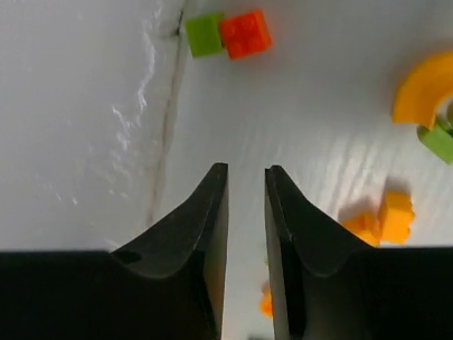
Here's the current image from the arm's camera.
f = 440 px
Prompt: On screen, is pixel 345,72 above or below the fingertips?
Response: Above

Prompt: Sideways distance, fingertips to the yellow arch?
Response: 3.0 inches to the right

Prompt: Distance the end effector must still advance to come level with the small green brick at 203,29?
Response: About 2.2 inches

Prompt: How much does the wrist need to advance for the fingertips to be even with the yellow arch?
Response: About 1.5 inches

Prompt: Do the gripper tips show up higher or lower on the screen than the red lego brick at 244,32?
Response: Lower

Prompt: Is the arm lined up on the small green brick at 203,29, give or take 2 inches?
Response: Yes

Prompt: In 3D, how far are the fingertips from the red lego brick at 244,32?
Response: About 2.2 inches

